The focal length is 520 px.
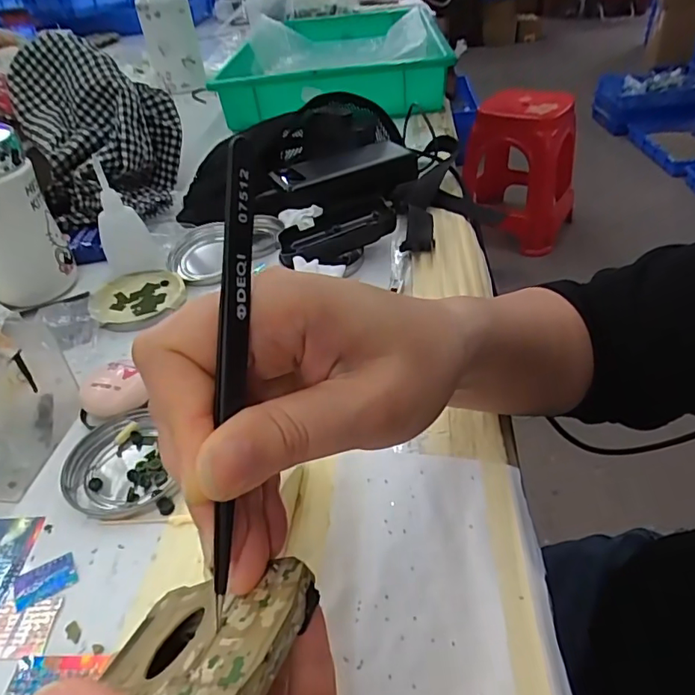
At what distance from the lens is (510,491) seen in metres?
0.294

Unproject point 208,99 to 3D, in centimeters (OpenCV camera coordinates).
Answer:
(-26.8, -47.6, 100.6)

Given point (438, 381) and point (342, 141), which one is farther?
point (342, 141)

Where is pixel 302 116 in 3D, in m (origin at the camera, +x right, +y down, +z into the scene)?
(-0.055, -0.281, 0.638)

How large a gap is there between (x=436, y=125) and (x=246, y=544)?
2.395 ft

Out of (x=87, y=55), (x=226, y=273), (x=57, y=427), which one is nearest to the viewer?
(x=226, y=273)

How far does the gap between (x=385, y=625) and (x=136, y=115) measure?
0.566 meters

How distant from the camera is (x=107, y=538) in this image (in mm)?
288

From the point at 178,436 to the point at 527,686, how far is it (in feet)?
0.619

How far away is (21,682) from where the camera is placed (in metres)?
0.234

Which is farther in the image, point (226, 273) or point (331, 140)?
point (331, 140)

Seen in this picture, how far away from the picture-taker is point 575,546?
461 mm

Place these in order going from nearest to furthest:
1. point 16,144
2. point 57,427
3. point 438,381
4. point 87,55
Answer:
1. point 438,381
2. point 57,427
3. point 16,144
4. point 87,55

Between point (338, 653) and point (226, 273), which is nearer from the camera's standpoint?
point (226, 273)

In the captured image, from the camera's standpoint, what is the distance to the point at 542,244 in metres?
1.953

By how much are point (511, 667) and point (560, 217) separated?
1.965 m

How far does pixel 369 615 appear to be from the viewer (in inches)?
9.71

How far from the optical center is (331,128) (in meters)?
0.624

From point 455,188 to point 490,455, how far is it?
376 millimetres

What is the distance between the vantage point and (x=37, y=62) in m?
0.592

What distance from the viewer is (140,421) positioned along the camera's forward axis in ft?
1.156

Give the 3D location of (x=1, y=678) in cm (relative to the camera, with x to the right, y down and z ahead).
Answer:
(-15.7, 15.0, 23.7)

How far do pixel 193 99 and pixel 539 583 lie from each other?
1082 millimetres
